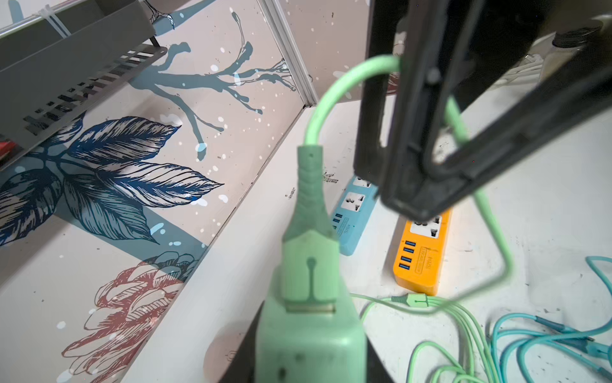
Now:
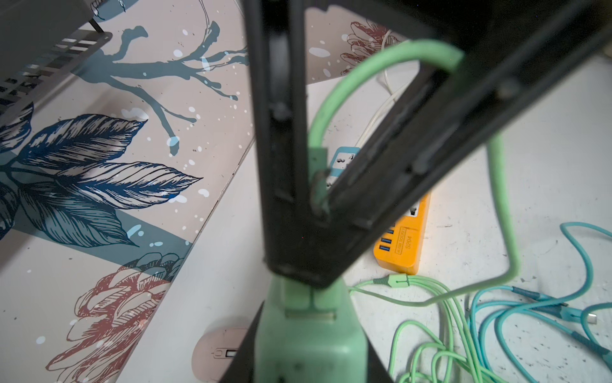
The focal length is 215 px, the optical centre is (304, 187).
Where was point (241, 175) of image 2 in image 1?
[259, 185]
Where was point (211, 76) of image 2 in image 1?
[241, 90]
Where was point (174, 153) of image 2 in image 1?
[201, 158]
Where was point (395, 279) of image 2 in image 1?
[414, 299]
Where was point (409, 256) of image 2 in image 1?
[429, 276]
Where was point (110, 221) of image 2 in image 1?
[137, 217]
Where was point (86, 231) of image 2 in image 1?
[115, 224]
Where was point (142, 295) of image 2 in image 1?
[156, 292]
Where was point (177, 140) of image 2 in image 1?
[205, 146]
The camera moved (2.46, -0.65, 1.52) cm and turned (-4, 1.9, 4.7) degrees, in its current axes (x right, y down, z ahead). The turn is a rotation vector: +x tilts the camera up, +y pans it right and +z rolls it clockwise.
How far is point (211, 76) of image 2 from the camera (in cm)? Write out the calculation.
Match in image 1: (241, 90)
Lens distortion: small, but non-square pixels can throw off triangulation
Depth by eye ~ 55.5 cm
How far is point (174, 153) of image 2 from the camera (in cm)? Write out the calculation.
Match in image 1: (201, 158)
Lens distortion: small
Corrected for the turn = (201, 158) rotated by (4, -1.9, -4.7) degrees = (188, 151)
Disparity in x = 188 - 174 = 14 px
Pixels from centre = 188 - 304 = -116 px
Depth = (focal length * move right - pixels from centre * move ahead) / disparity = (215 * 2.46 - (-116) * 1.52) / 14 = (528.9 - (-176.32)) / 14 = 705.22 / 14 = 50.4 cm
